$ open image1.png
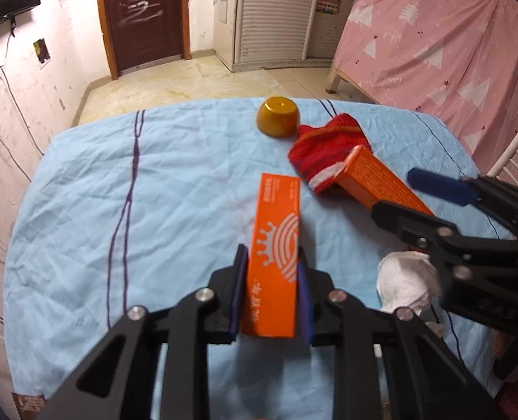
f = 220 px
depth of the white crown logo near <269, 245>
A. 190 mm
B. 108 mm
B

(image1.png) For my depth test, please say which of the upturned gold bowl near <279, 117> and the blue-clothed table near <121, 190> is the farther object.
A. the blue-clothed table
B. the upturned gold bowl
B

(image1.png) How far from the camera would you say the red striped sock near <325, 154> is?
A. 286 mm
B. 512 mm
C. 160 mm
C

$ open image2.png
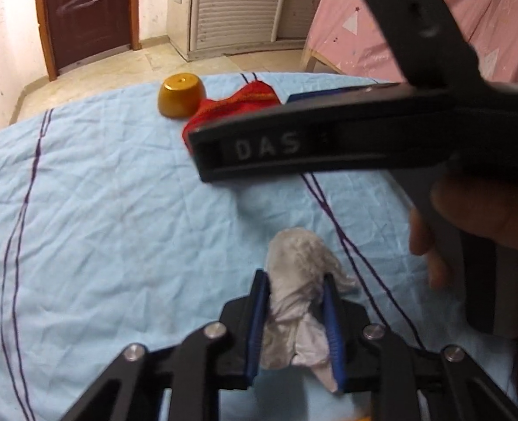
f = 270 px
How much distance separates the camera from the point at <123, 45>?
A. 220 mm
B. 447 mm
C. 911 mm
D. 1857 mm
D

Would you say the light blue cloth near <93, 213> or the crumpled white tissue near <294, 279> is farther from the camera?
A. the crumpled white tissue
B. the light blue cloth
B

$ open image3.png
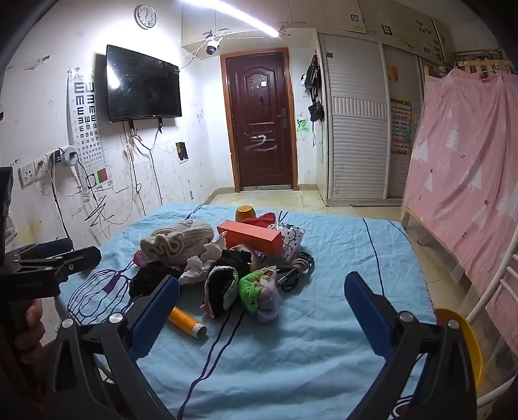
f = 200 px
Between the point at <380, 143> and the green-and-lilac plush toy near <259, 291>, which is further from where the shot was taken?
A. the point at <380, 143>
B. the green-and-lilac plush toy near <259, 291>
A

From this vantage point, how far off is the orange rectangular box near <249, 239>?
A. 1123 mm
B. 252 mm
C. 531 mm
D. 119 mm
B

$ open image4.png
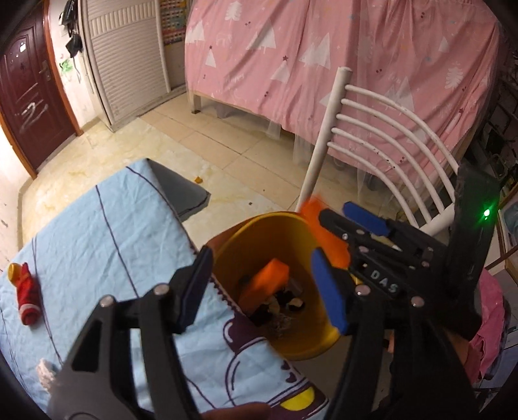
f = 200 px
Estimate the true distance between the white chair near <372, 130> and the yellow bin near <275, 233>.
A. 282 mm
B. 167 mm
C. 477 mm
A

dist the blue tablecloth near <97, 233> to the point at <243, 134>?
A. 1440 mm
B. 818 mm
A

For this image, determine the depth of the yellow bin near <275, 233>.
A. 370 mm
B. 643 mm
A

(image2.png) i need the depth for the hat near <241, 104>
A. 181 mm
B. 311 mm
A

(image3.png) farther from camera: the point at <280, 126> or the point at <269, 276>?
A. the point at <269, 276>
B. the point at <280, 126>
B

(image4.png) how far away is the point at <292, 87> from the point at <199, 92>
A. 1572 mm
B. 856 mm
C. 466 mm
B

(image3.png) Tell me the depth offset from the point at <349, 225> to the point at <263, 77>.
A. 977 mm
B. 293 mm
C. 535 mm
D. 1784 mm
D

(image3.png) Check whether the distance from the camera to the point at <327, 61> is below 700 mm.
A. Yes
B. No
B

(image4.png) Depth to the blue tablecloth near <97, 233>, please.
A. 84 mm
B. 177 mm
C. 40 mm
B

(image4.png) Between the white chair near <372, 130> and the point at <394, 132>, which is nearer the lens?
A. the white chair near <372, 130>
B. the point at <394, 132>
A

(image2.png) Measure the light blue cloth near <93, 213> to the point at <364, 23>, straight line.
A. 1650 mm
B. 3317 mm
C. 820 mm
A

